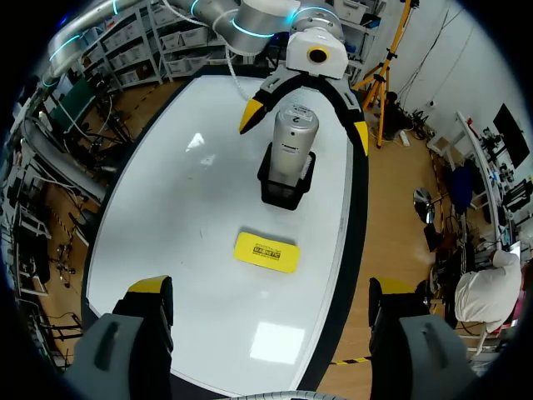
How long is the yellow eraser @ 272,254 physically?
Answer: Approximately 10.8 centimeters.
